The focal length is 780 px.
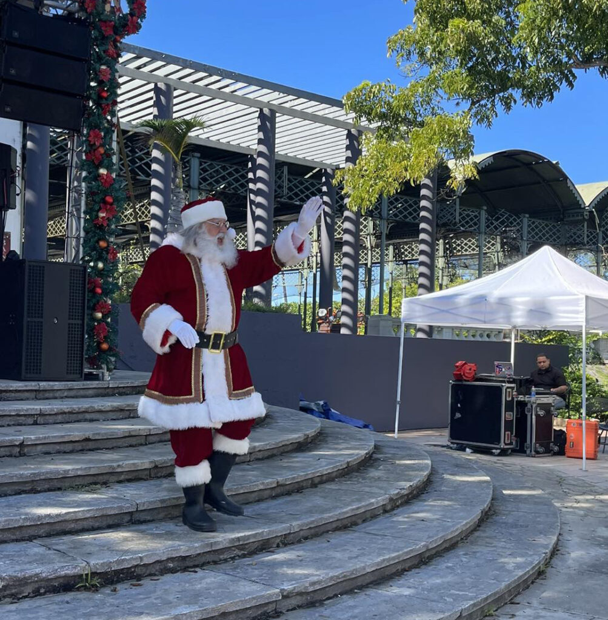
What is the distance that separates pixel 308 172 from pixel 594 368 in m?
10.1

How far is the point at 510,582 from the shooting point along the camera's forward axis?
4.32 metres

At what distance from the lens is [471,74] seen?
10219 millimetres

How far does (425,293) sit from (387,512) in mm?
14374

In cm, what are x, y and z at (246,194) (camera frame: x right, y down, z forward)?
(-161, -323, 2178)

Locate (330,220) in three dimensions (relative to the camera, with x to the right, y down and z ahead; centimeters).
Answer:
(67, -231, 2005)

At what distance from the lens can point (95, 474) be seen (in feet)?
15.3

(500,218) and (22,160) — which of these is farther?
(500,218)

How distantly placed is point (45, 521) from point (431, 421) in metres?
11.0

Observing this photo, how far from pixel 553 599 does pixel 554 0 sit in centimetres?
712

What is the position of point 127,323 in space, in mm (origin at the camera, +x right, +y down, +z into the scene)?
(-2241, 173, 9906)

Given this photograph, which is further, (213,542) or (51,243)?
(51,243)

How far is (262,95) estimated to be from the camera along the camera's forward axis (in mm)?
15617

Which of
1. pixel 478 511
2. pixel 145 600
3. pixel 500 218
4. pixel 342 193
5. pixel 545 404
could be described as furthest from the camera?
pixel 500 218

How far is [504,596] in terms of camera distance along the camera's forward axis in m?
4.25

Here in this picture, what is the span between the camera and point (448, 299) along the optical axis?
1109 centimetres

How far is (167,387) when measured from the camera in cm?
425

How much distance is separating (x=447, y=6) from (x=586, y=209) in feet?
62.1

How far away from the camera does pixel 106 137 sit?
7.43 m

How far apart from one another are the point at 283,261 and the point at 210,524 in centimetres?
157

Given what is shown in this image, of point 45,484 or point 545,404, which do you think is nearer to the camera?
point 45,484

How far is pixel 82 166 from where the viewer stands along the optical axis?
738 cm

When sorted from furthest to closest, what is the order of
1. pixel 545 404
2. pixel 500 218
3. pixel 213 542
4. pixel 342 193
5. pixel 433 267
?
1. pixel 500 218
2. pixel 433 267
3. pixel 342 193
4. pixel 545 404
5. pixel 213 542
